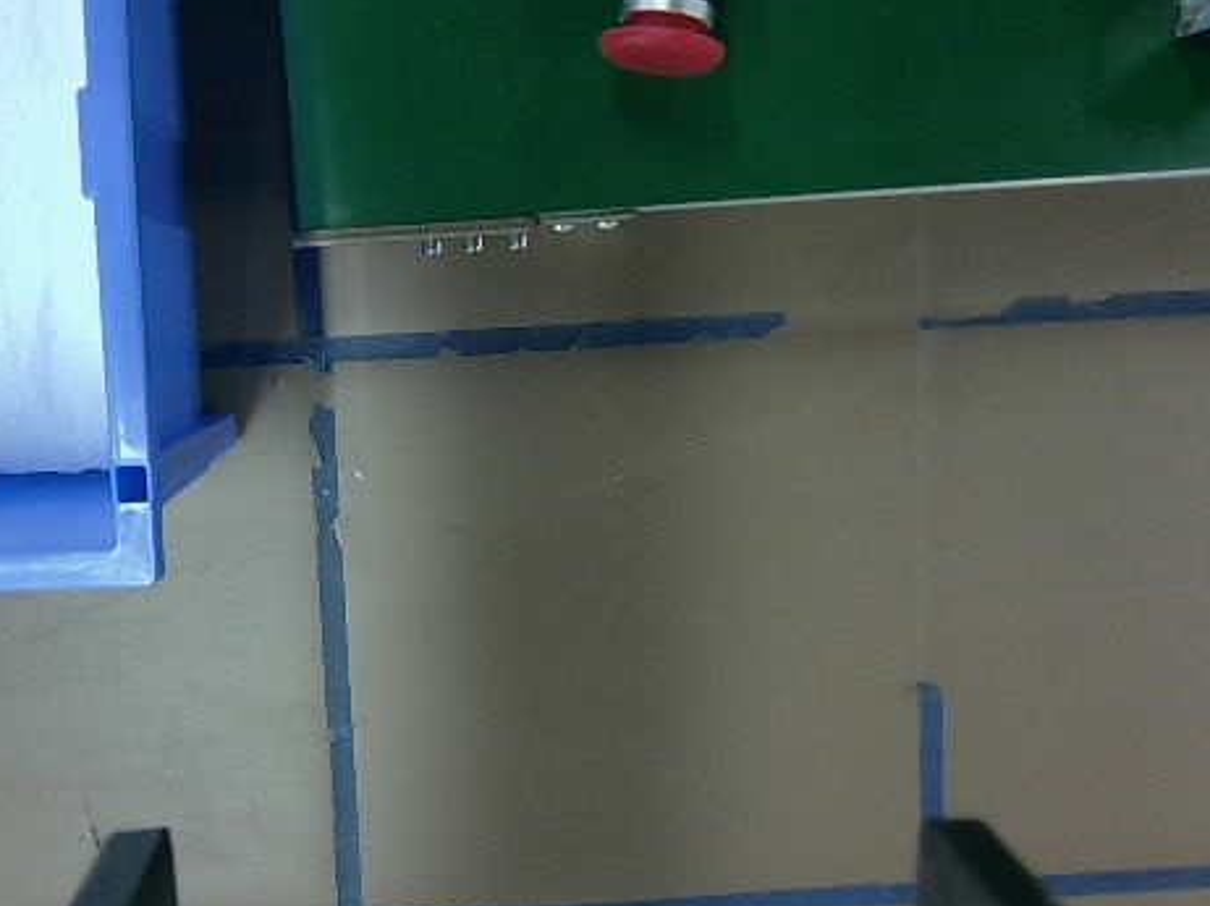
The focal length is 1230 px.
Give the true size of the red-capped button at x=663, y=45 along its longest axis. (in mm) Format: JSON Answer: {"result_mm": 39}
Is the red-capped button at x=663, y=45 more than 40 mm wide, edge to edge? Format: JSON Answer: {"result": false}
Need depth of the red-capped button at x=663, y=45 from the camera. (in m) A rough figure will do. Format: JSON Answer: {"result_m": 0.39}
